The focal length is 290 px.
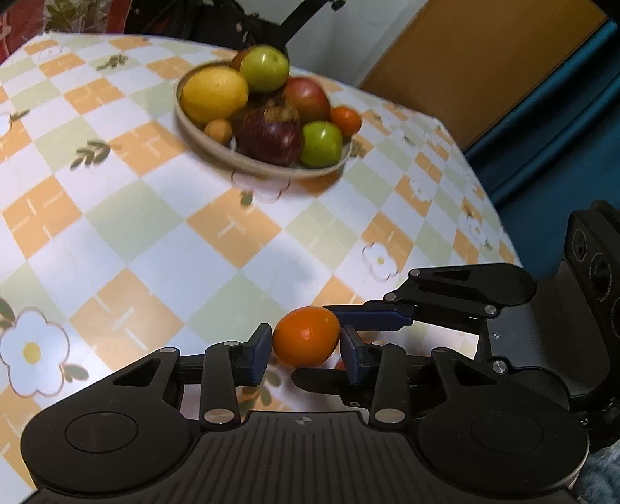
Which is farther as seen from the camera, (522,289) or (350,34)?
(350,34)

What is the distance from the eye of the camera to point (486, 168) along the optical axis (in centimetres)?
64.8

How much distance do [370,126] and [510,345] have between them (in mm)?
368

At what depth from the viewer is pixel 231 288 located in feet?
0.626

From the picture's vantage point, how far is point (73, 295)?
13.6 cm

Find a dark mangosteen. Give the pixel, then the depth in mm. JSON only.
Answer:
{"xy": [270, 134], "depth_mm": 205}

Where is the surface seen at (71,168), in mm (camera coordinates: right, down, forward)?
(-183, -73, 163)

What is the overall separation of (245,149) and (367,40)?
1110mm

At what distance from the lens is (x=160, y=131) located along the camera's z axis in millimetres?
218

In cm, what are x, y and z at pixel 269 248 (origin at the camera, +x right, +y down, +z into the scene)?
(-2.6, -1.0, 21.8)

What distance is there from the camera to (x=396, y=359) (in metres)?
0.091

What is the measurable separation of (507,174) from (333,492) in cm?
79.6

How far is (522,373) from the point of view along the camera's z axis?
104mm

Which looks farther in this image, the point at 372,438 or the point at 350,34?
the point at 350,34

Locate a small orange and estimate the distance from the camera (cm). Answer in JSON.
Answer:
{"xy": [345, 120], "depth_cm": 27.3}

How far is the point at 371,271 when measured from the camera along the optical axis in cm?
25.7

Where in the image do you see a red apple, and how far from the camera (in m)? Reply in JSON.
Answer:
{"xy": [306, 99], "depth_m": 0.245}

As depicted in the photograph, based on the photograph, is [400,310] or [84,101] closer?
[400,310]

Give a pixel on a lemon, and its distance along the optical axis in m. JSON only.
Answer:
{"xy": [214, 95], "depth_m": 0.204}

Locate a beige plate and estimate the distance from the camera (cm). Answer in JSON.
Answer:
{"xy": [217, 149], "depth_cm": 20.8}

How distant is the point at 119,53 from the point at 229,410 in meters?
0.412

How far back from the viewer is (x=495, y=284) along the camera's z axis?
0.496 feet
